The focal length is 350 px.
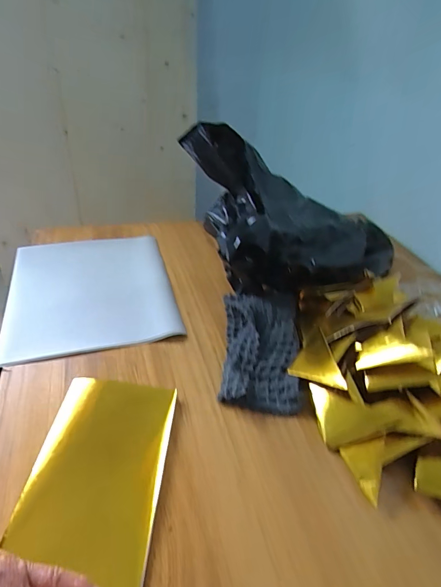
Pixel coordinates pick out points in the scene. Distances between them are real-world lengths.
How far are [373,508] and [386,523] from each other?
0.013m

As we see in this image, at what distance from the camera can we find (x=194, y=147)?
1.750ft

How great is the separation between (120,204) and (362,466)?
1.045 m

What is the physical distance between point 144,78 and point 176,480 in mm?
915

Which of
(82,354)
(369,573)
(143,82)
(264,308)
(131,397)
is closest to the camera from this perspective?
(369,573)

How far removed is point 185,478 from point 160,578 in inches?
2.81

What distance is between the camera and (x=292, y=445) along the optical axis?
1.121 ft

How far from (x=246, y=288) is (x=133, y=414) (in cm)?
24.7

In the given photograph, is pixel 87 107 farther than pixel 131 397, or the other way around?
pixel 87 107

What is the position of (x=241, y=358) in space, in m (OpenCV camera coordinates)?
(0.024, 0.075, 0.404)

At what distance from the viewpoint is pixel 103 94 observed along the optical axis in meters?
0.876

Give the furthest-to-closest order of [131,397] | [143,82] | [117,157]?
1. [117,157]
2. [143,82]
3. [131,397]

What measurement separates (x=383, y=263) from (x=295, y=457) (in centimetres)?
36.9

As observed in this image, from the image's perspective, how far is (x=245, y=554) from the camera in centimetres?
26.8

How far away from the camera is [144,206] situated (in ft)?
3.834

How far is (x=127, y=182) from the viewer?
3.597ft

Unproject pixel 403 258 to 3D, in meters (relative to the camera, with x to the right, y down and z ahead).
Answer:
(0.347, -0.067, 0.666)

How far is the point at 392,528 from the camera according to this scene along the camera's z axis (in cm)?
28.8

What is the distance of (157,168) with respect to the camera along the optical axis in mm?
1074

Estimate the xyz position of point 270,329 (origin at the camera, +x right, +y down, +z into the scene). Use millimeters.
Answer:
(64, 46, 447)

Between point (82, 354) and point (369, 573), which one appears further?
point (82, 354)

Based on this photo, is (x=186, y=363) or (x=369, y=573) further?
(x=186, y=363)

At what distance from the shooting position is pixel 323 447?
1.120ft
